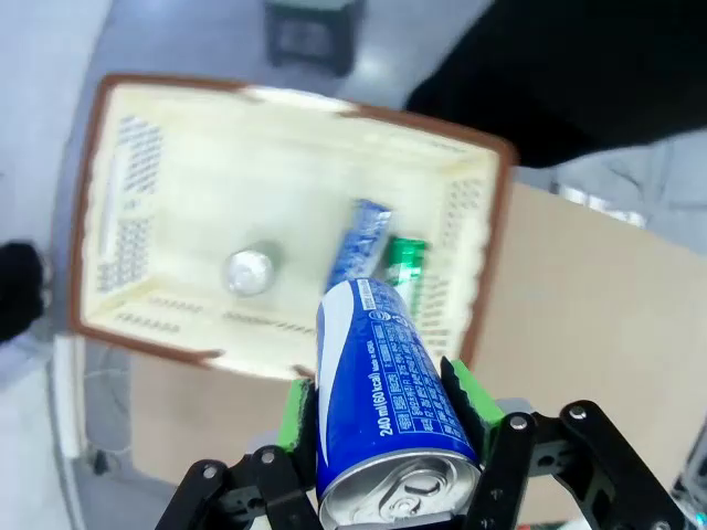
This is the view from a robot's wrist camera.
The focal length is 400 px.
i need the depth for pixel (x=190, y=463) -> Close to 0.569 meters.
Give the depth of pixel (x=391, y=219) relative to the camera. -> Around 0.527 meters.
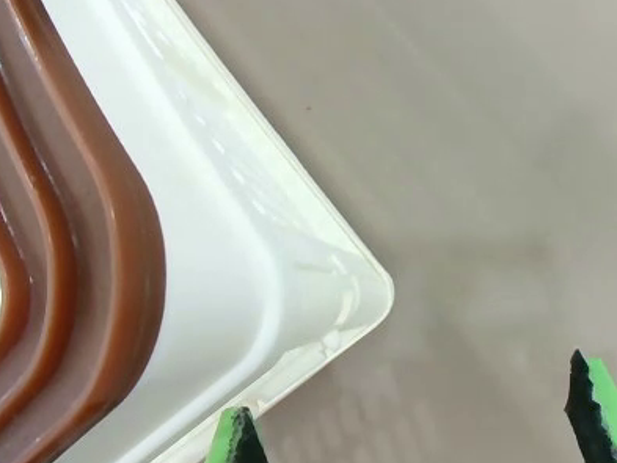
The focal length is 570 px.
i need the depth for pixel (x=583, y=129) -> Close to 0.230 meters.
Give the depth of pixel (x=547, y=211) relative to the camera. -> Around 0.231 meters.
